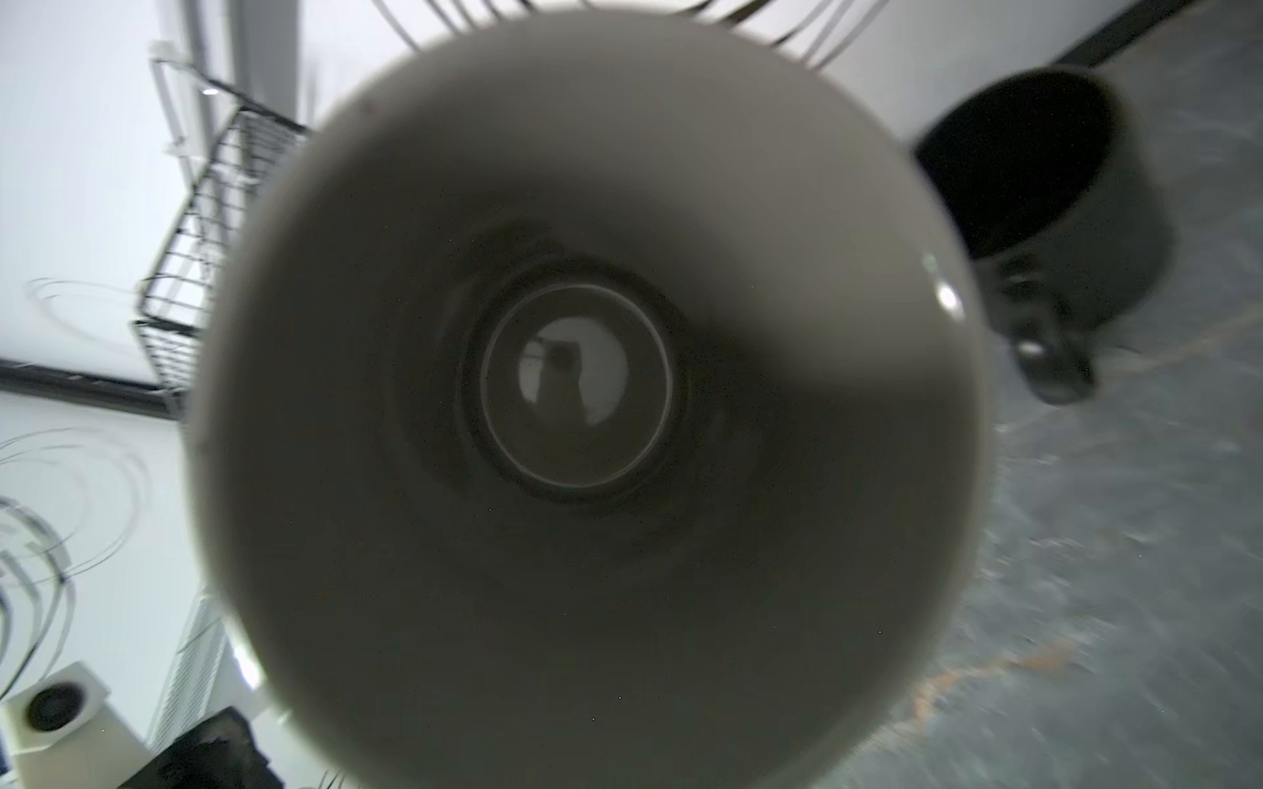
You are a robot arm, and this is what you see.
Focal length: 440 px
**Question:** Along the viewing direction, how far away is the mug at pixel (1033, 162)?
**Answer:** 21.7 cm

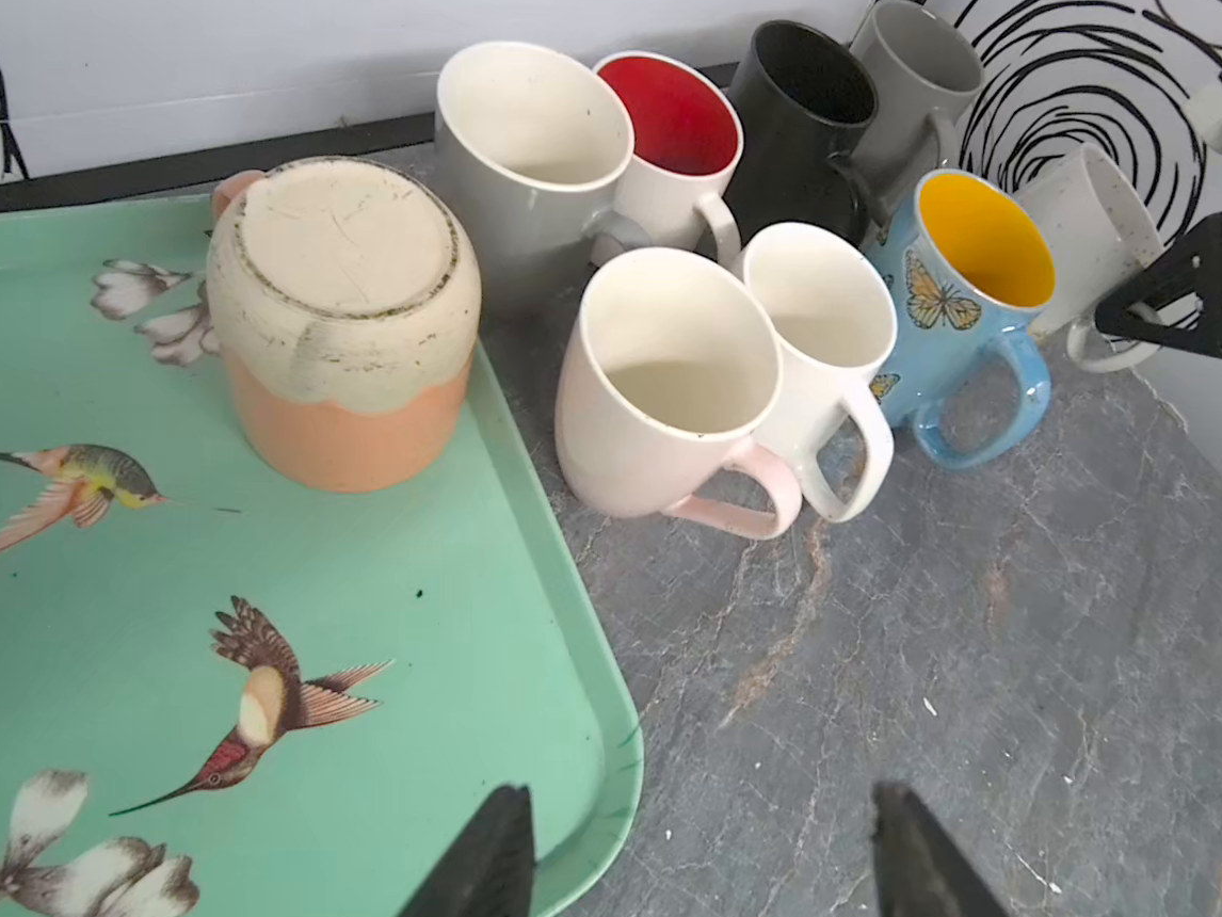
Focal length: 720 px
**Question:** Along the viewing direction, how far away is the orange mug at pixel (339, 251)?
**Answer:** 23.7 cm

